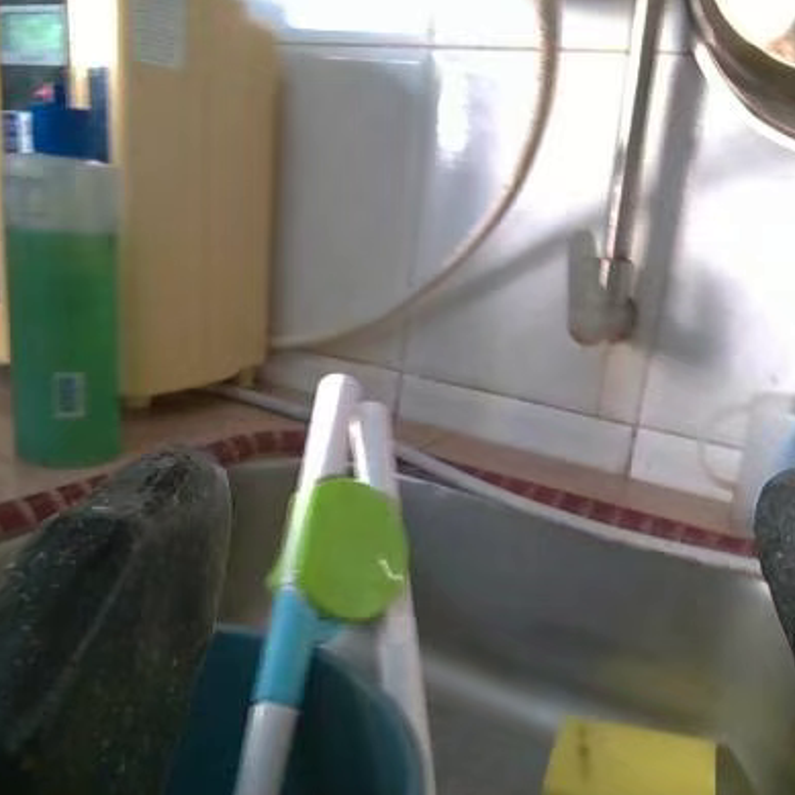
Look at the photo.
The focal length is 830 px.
Operator: After turning the printed photo 180 degrees, which side of the yellow sponge is the bottle near <60, 199> on, left or right?
Robot: right
Operator: The arm nudges the bottle near <60, 199> directly toward the yellow sponge. In which image direction does the bottle near <60, 199> move, right or left?
Robot: right
Operator: Measuring in pixels up from the bottom edge of the photo, is the bottle near <60, 199> at a lesser height than the yellow sponge?
Robot: no
